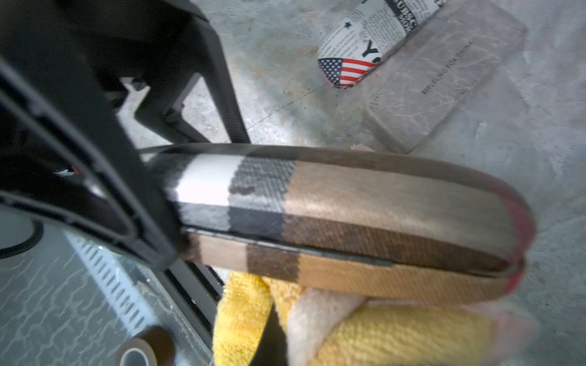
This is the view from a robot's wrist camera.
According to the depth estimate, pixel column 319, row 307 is 0.062 m from the camera.
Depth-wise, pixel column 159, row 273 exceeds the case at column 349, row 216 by 0.213 m.
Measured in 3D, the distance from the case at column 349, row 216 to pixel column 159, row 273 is 0.306 m.
